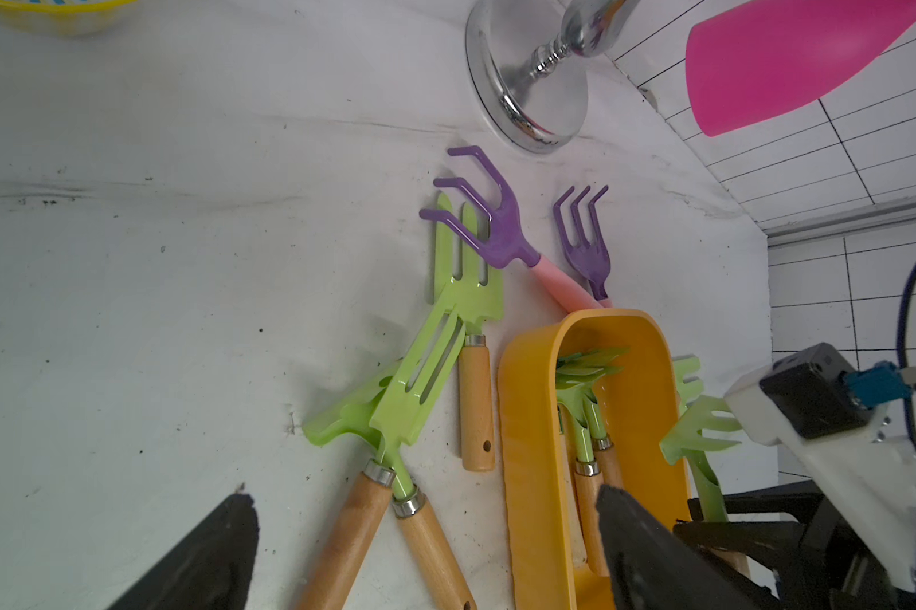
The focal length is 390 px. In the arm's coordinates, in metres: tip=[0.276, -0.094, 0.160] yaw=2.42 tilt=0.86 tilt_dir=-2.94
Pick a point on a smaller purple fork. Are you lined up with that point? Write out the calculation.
Smaller purple fork: pixel (584, 241)
Where the gripper would land if it went straight down: (263, 427)
Error right in the picture ~ 0.299 m
Error up in the picture ~ 0.146 m
Picture right, in the arm's axes = (cos(yaw), sin(yaw)) = (cos(2.42), sin(2.42)) = (-0.751, 0.661)
Picture up, in the arm's axes = (-sin(yaw), cos(yaw)) = (-0.661, -0.751)
Move = error right * picture right + error up * picture up = 0.299 * (-0.751, 0.661) + 0.146 * (-0.661, -0.751) = (-0.321, 0.088) m
New position = tip + move = (0.276, -0.094) + (-0.321, 0.088) = (-0.045, -0.006) m
Length of the move = sqrt((-0.321)**2 + 0.088**2) = 0.333 m
Lined up (within 0.02 m)? 0.333 >= 0.02, so no
